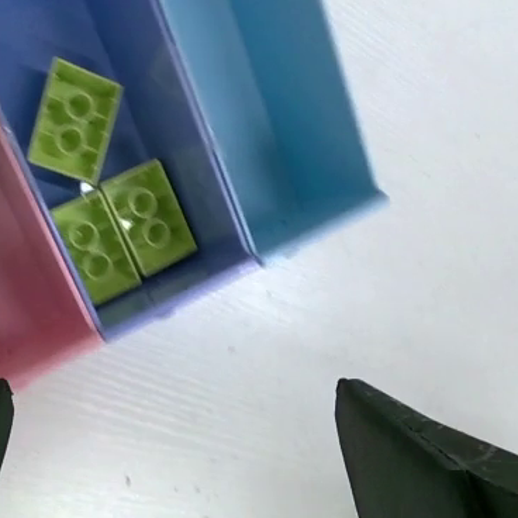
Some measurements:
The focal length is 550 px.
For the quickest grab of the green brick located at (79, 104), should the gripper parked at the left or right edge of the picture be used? Left
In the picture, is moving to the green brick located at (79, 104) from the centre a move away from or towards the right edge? Away from
